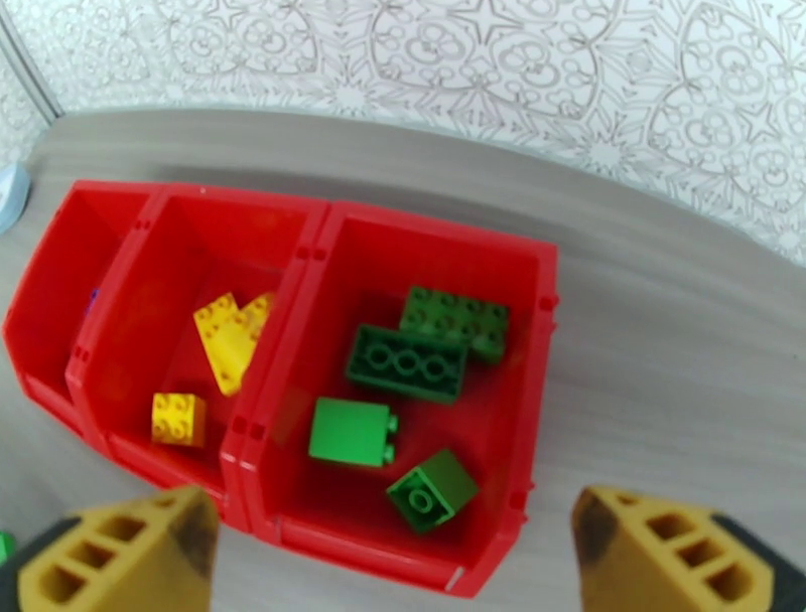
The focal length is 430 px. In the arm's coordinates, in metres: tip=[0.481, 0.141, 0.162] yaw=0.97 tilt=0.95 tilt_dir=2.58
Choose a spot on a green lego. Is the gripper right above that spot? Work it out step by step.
Green lego: at (429, 495)
Going straight down, the gripper lands at: (421, 511)
Error right in the image ≈ 0.004 m
Error up in the image ≈ 0.008 m
Image right, in the arm's axes = (cos(yaw), sin(yaw)) = (cos(0.97), sin(0.97)) = (0.565, 0.825)
Image up, in the arm's axes = (-sin(yaw), cos(yaw)) = (-0.825, 0.565)
Move = error right × image right + error up × image up = 0.004 × (0.565, 0.825) + 0.008 × (-0.825, 0.565) = (-0.004, 0.008) m
Goal = tip + move = (0.481, 0.141) + (-0.004, 0.008) = (0.477, 0.149) m
Distance to move = √((-0.004)² + 0.008²) = 0.009 m
Lined up (within 0.02 m)? 0.009 < 0.02, so yes
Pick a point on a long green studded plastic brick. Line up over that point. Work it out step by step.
Long green studded plastic brick: at (477, 323)
Going straight down, the gripper lands at: (421, 511)
Error right in the image ≈ 0.034 m
Error up in the image ≈ 0.104 m
Image right, in the arm's axes = (cos(yaw), sin(yaw)) = (cos(0.97), sin(0.97)) = (0.565, 0.825)
Image up, in the arm's axes = (-sin(yaw), cos(yaw)) = (-0.825, 0.565)
Move = error right × image right + error up × image up = 0.034 × (0.565, 0.825) + 0.104 × (-0.825, 0.565) = (-0.067, 0.087) m
Goal = tip + move = (0.481, 0.141) + (-0.067, 0.087) = (0.414, 0.228) m
Distance to move = √((-0.067)² + 0.087²) = 0.110 m
Already lined up (within 0.02 m)? 0.110 ≥ 0.02, so no
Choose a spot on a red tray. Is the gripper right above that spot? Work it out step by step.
Red tray: at (160, 250)
Going straight down, the gripper lands at: (421, 511)
Error right in the image ≈ -0.160 m
Error up in the image ≈ 0.144 m
Image right, in the arm's axes = (cos(yaw), sin(yaw)) = (cos(0.97), sin(0.97)) = (0.565, 0.825)
Image up, in the arm's axes = (-sin(yaw), cos(yaw)) = (-0.825, 0.565)
Move = error right × image right + error up × image up = -0.160 × (0.565, 0.825) + 0.144 × (-0.825, 0.565) = (-0.209, -0.051) m
Goal = tip + move = (0.481, 0.141) + (-0.209, -0.051) = (0.272, 0.090) m
Distance to move = √((-0.209)² + (-0.051)²) = 0.215 m
Lined up (within 0.02 m)? 0.215 ≥ 0.02, so no
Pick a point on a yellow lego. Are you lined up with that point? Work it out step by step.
Yellow lego: at (177, 413)
Going straight down, the gripper lands at: (421, 511)
Error right in the image ≈ -0.149 m
Error up in the image ≈ 0.049 m
Image right, in the arm's axes = (cos(yaw), sin(yaw)) = (cos(0.97), sin(0.97)) = (0.565, 0.825)
Image up, in the arm's axes = (-sin(yaw), cos(yaw)) = (-0.825, 0.565)
Move = error right × image right + error up × image up = -0.149 × (0.565, 0.825) + 0.049 × (-0.825, 0.565) = (-0.125, -0.095) m
Goal = tip + move = (0.481, 0.141) + (-0.125, -0.095) = (0.356, 0.046) m
Distance to move = √((-0.125)² + (-0.095)²) = 0.157 m
Lined up (within 0.02 m)? 0.157 ≥ 0.02, so no
